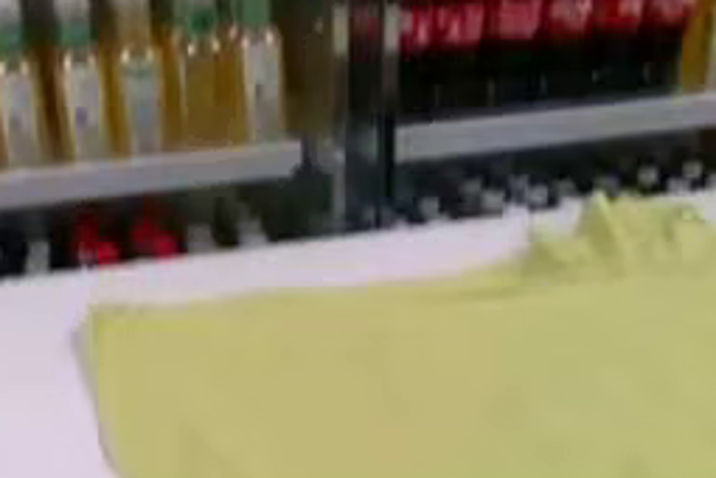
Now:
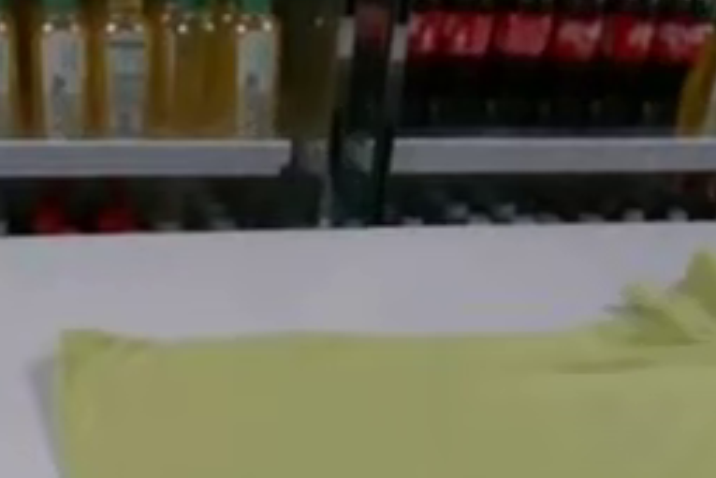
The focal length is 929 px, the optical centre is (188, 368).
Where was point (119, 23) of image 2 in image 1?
[131, 52]
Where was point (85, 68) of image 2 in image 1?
[104, 97]
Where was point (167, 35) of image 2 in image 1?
[176, 57]
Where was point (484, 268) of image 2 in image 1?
[451, 265]
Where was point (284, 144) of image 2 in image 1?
[295, 146]
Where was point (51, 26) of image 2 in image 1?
[70, 62]
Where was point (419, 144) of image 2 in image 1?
[423, 131]
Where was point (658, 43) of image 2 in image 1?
[650, 9]
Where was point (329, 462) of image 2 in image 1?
[297, 453]
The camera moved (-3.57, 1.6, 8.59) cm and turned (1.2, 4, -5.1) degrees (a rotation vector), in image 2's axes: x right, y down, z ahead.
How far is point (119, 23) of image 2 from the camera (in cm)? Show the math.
Same point in image 1: (131, 52)
Lens distortion: small
Without the rotation = (131, 52) rotated by (-1.2, -4, 5.1) degrees = (94, 65)
Disparity in y = 65 - 23 = 42 px
Pixels from centre = 65 - 368 = -303 px
Depth = (focal length × move down - pixels from centre × move ahead) / disparity = (929 × 1.6 - (-303) × 8.59) / 42 = (1486.4 - (-2602.77)) / 42 = 4089.17 / 42 = 97.4 cm
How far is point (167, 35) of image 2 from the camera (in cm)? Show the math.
Same point in image 1: (176, 57)
Lens distortion: small
Without the rotation = (176, 57) rotated by (-1.2, -4, 5.1) degrees = (138, 75)
Disparity in y = 75 - 35 = 40 px
Pixels from centre = 75 - 368 = -293 px
Depth = (focal length × move down - pixels from centre × move ahead) / disparity = (929 × 1.6 - (-293) × 8.59) / 40 = (1486.4 - (-2516.87)) / 40 = 4003.27 / 40 = 100.1 cm
